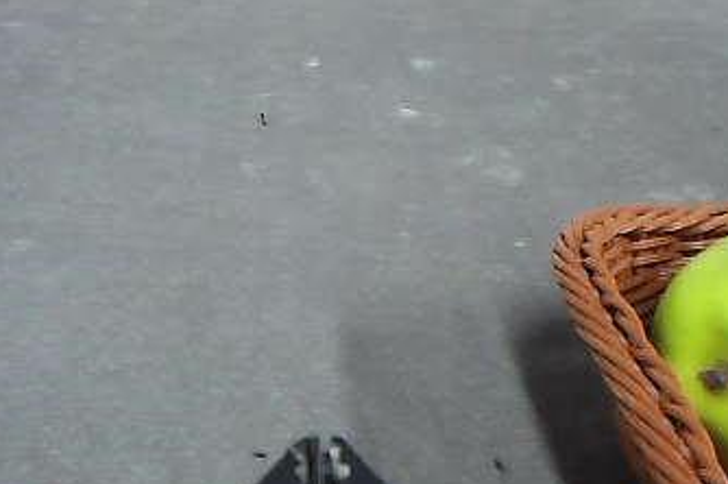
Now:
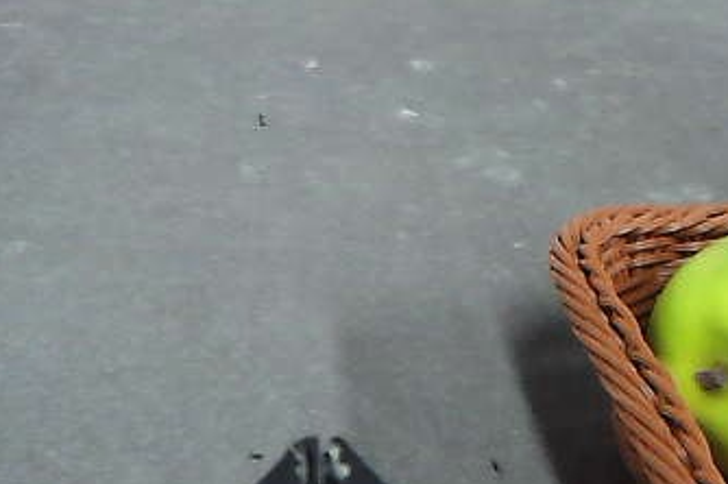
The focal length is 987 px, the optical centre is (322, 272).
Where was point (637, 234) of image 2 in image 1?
[640, 233]
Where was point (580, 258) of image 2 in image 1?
[583, 257]
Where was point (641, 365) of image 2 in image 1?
[645, 363]
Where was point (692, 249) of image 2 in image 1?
[694, 248]
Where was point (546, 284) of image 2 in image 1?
[548, 283]
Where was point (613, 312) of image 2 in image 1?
[616, 311]
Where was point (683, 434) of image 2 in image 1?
[687, 433]
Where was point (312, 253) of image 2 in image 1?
[315, 252]
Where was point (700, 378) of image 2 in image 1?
[704, 377]
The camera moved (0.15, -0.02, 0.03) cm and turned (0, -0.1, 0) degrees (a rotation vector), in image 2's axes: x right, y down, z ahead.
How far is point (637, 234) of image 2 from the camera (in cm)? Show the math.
Same point in image 1: (640, 233)
Lens distortion: small
Corrected for the turn = (640, 233) rotated by (0, 0.1, 0) degrees = (642, 233)
Disparity in x = 642 - 637 = 5 px, too small to triangulate
Estimated depth: about 30.4 cm
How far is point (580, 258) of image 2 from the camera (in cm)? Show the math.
Same point in image 1: (583, 257)
Lens distortion: small
Corrected for the turn = (583, 257) rotated by (0, 0.1, 0) degrees = (585, 257)
Disparity in x = 585 - 580 = 5 px, too small to triangulate
Estimated depth: about 28.9 cm
